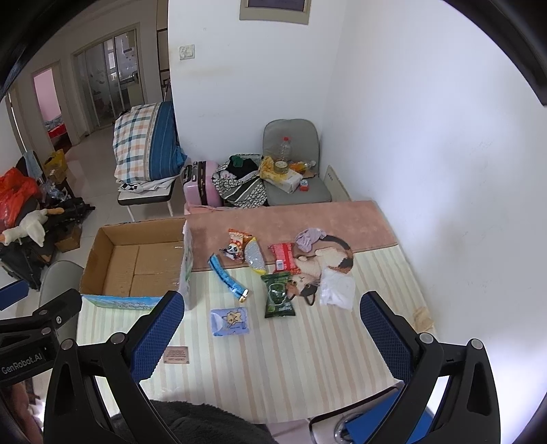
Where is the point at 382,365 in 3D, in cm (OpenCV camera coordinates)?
(31.1, 39.9, 43.5)

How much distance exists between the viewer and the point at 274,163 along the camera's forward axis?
1320 mm

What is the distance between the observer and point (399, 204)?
73.5 centimetres

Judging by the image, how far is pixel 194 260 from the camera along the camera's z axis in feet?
2.06

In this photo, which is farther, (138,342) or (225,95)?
(225,95)

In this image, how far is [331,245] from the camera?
711 millimetres

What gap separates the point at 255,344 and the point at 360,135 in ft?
3.29

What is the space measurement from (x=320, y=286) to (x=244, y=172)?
995 millimetres

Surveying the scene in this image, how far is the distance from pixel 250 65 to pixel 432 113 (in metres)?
0.99

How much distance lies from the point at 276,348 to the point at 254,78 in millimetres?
1316

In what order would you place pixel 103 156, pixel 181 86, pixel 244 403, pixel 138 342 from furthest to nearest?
1. pixel 103 156
2. pixel 181 86
3. pixel 244 403
4. pixel 138 342

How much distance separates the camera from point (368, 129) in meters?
0.86

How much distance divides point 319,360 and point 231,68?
1.40 m

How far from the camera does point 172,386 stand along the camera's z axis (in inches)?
14.55

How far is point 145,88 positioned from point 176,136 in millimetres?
2941

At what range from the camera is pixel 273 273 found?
607 mm

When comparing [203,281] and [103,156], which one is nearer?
[203,281]

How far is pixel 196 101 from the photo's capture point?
1.09 metres

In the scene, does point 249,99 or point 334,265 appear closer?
point 334,265

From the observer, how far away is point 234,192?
1.31 metres

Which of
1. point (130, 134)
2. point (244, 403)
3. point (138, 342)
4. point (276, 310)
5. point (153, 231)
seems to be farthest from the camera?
point (130, 134)

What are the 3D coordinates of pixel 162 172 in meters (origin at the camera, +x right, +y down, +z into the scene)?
(-0.713, -0.327, 1.208)

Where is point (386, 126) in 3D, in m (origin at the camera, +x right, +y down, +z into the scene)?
(0.472, -0.407, 0.731)
